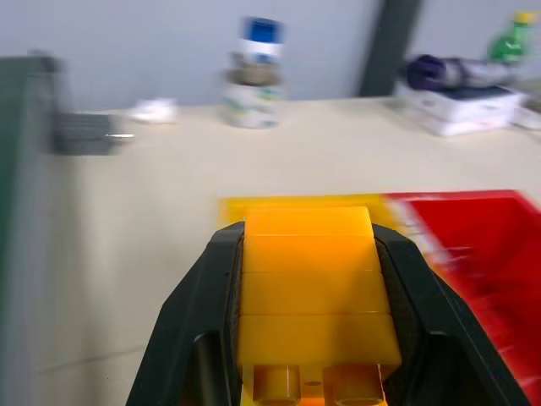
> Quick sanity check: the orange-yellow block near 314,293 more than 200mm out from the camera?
no
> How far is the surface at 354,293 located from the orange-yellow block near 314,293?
approx. 9mm
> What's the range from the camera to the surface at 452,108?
approx. 499mm
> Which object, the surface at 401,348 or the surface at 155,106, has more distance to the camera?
the surface at 155,106
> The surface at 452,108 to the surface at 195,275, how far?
approx. 542mm
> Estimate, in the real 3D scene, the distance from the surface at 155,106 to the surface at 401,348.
approx. 468mm
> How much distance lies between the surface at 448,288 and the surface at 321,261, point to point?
approx. 28mm
